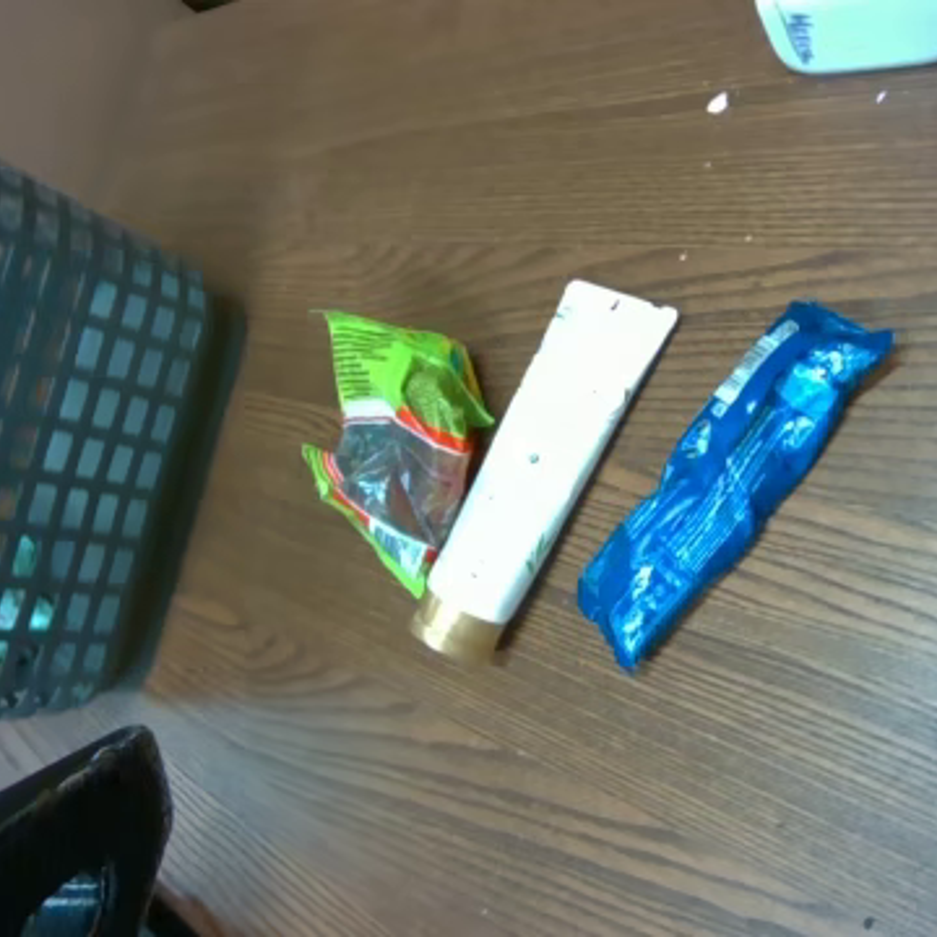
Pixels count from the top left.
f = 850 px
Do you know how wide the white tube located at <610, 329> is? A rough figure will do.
around 5 centimetres
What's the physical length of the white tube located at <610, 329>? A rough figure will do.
around 21 centimetres
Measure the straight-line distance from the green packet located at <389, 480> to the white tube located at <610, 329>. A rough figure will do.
around 16 centimetres
